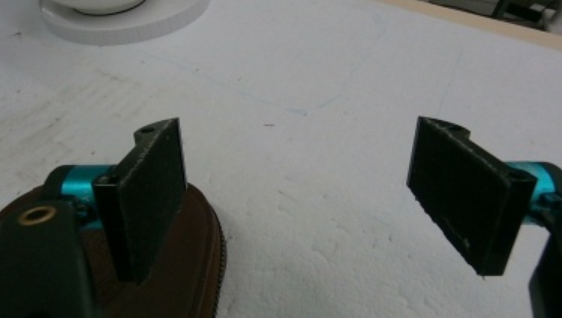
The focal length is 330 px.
- farther from camera: pixel (x=147, y=228) than pixel (x=328, y=72)? Return a boolean.
- False
- Compute the depth of pixel (x=146, y=207) in camera coordinates. (in inches)
- From the lens, pixel (x=146, y=207) is about 3 inches away.
- What's the camera's distance to pixel (x=90, y=210) (inches)?
- The depth of pixel (x=90, y=210) is 3 inches.
- If you measured from the camera, would pixel (x=505, y=44) or pixel (x=451, y=140) be closer?
- Depth-wise, of pixel (x=505, y=44) and pixel (x=451, y=140), the nearer is pixel (x=451, y=140).
